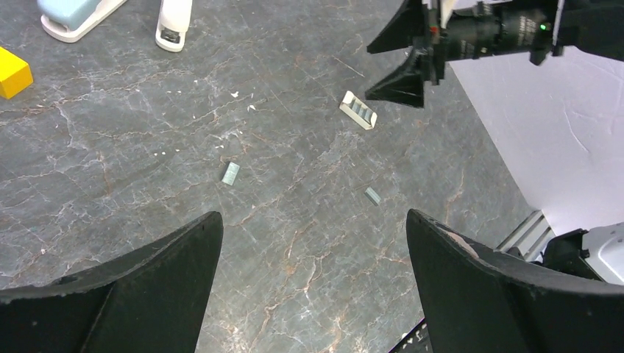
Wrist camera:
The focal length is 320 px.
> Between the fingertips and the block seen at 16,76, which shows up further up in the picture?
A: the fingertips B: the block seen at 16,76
B
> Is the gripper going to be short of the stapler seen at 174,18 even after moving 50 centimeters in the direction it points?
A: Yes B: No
B
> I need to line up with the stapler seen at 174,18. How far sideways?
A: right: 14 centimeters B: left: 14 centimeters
B
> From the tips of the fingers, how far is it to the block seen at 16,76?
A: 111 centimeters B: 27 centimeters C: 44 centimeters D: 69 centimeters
B
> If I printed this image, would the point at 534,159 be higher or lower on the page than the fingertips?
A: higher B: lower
A
